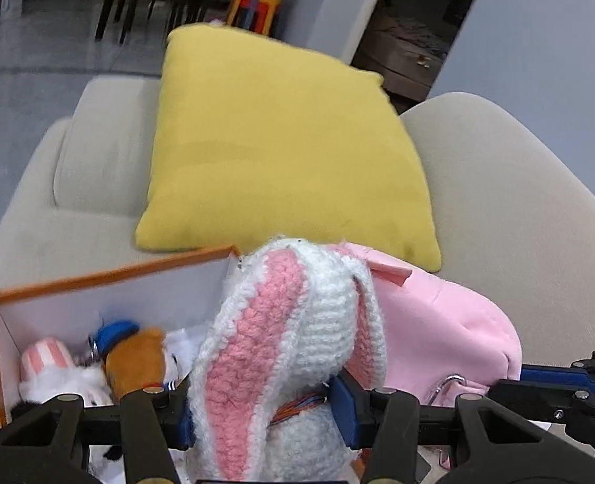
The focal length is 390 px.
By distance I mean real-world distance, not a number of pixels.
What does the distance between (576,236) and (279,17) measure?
2.316 meters

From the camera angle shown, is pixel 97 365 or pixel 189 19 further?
pixel 189 19

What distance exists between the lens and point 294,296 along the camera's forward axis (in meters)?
0.104

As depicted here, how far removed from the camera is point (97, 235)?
17.98 inches

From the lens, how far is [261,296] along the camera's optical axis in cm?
10.1

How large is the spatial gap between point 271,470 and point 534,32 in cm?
100.8

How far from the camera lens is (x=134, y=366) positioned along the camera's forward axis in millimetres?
276

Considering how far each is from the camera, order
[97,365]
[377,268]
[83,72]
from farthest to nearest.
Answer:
[83,72]
[97,365]
[377,268]

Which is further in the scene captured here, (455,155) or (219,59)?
(455,155)

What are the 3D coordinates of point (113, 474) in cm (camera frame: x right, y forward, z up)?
(-15.0, 25.2, -18.9)

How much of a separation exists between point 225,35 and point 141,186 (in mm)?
270

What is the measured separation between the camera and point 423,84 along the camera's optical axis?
8.762 ft

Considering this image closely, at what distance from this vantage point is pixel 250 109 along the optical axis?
1.613 ft

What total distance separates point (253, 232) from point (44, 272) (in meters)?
0.262

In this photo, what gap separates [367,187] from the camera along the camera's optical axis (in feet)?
1.737

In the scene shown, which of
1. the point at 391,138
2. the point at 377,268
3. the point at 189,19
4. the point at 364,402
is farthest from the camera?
the point at 189,19

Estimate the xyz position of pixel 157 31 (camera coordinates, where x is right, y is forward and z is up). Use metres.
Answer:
(-1.043, 2.571, 1.670)

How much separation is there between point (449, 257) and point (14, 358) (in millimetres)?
584

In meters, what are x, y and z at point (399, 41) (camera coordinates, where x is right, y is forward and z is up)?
(0.786, 2.588, 1.520)

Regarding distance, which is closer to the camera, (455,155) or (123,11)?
(455,155)

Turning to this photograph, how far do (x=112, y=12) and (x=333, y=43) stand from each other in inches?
79.84

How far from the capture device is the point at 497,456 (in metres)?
0.061

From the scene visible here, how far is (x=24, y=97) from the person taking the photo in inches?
53.86
